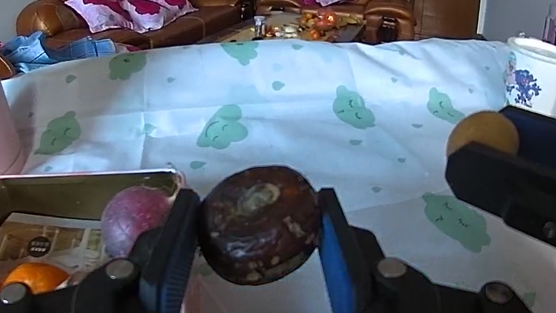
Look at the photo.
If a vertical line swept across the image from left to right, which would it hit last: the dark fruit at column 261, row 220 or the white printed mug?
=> the white printed mug
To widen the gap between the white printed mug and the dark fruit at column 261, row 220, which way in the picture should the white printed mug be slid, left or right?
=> right
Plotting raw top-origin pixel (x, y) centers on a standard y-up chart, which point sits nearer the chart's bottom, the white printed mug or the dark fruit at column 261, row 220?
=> the white printed mug
